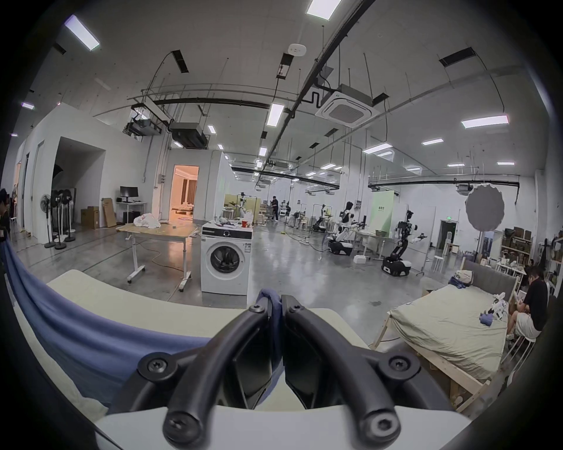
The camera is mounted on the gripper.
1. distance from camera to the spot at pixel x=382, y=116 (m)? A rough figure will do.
It's 3.50 meters away.
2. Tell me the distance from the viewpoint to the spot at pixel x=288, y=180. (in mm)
It's roughly 7992 millimeters from the lens.
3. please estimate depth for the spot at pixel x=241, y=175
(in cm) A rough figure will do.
The camera is 762 centimeters from the spot at pixel x=241, y=175.
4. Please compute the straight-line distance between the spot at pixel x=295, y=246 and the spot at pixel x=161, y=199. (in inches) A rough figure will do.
Best guess: 220 inches.
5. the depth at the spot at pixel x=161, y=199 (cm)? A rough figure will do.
It's 558 centimeters away.
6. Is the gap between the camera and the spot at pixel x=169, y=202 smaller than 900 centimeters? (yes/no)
yes
